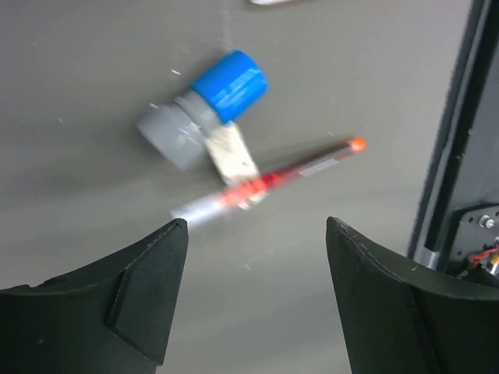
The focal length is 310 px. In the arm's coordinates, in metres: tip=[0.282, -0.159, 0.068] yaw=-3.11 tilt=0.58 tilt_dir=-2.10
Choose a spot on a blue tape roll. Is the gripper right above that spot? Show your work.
Blue tape roll: at (235, 83)
Going straight down, the gripper lands at: (235, 197)
Offset right in the picture ≈ -0.001 m
Offset up in the picture ≈ 0.065 m
Picture right, in the arm's axes = (cos(yaw), sin(yaw)) = (cos(-3.11), sin(-3.11)) = (-1.000, -0.032)
Picture up, in the arm's axes = (-sin(yaw), cos(yaw)) = (0.032, -1.000)
Move = offset right × picture right + offset up × picture up = -0.001 × (-1.000, -0.032) + 0.065 × (0.032, -1.000) = (0.003, -0.065) m
Goal = tip + move = (0.282, -0.159) + (0.003, -0.065) = (0.285, -0.224) m
Distance to move = √(0.003² + (-0.065)²) = 0.065 m
Lined up (within 0.02 m)? 0.065 ≥ 0.02, so no
